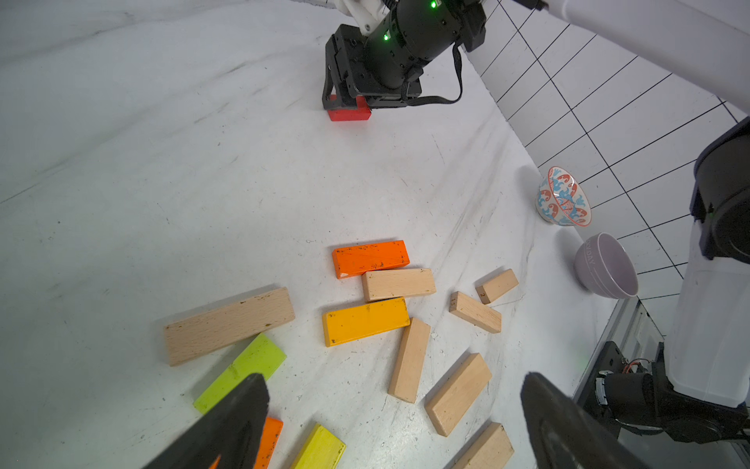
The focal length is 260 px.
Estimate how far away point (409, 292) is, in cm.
30.3
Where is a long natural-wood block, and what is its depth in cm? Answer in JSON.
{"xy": [209, 331], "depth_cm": 20.4}
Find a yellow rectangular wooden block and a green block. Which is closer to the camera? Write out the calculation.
Yellow rectangular wooden block: at (355, 323), depth ≈ 25.9 cm
Green block: at (261, 357), depth ≈ 21.3 cm
Comparison: 21.3 < 25.9
Closer to the camera: green block
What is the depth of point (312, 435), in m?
0.21
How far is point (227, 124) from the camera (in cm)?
28.7
